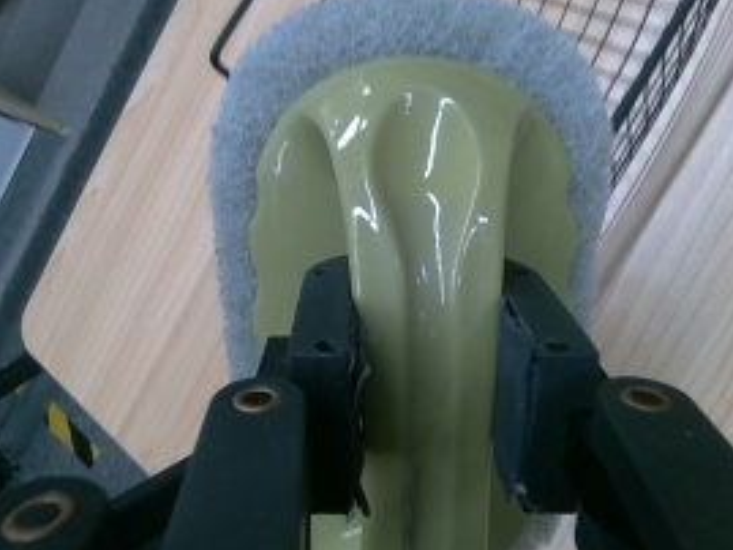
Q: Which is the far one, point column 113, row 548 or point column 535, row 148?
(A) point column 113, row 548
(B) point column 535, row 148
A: (B)
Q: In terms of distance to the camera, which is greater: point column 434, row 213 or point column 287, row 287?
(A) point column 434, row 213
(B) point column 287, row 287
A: (B)
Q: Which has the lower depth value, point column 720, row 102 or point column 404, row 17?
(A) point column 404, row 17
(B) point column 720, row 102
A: (A)
